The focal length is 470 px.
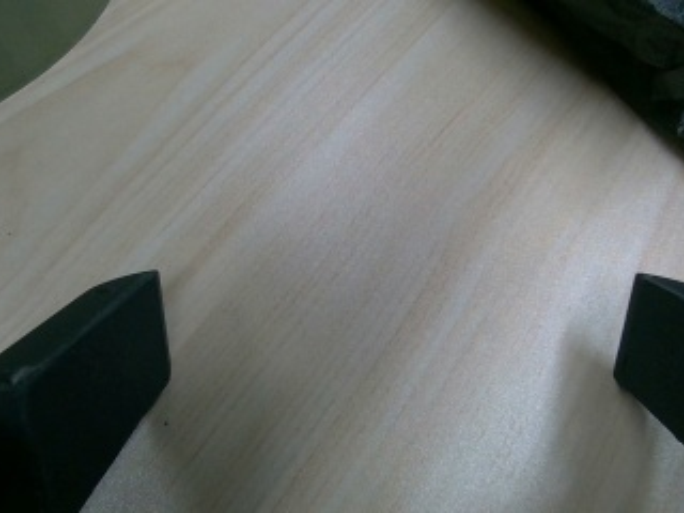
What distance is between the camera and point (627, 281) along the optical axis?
0.10 metres

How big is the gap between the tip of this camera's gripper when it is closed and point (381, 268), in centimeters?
0.8

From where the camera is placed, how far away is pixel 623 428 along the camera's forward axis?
0.09 metres

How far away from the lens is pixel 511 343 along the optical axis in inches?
3.90

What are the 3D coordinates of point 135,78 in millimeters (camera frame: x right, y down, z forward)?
(-60, -52, 136)

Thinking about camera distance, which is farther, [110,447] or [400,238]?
[400,238]

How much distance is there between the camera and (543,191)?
0.12 m

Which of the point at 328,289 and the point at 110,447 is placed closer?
the point at 110,447

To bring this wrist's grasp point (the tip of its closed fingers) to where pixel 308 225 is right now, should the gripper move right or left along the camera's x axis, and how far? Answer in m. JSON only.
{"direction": "left", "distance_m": 0.020}

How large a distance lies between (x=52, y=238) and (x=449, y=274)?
0.312 ft

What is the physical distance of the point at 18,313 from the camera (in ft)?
0.34

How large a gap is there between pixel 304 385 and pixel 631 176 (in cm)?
9.8

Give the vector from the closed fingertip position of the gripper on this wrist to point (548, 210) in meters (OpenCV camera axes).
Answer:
(0.039, -0.019, 0.000)

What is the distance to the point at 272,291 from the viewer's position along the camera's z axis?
10.5 cm

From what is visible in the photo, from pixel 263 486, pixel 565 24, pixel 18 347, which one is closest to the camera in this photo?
pixel 18 347

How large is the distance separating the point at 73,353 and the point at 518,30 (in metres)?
0.15

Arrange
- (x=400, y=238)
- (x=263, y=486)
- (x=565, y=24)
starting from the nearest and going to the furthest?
(x=263, y=486), (x=400, y=238), (x=565, y=24)

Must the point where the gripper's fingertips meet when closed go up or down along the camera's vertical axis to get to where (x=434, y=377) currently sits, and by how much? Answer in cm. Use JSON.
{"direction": "down", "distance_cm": 1.8}

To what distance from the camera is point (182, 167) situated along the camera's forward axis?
0.397 feet

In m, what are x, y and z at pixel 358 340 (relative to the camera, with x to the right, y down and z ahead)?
(0.004, 0.018, 0.100)

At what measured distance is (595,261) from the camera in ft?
0.35

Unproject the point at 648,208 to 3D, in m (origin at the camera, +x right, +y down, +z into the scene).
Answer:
(0.077, -0.012, 0.114)

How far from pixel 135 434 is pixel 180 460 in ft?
0.04

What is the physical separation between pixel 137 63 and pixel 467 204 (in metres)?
0.10

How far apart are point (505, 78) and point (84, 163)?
0.12 metres

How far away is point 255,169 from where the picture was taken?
0.12 m

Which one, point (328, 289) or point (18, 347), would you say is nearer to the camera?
point (18, 347)
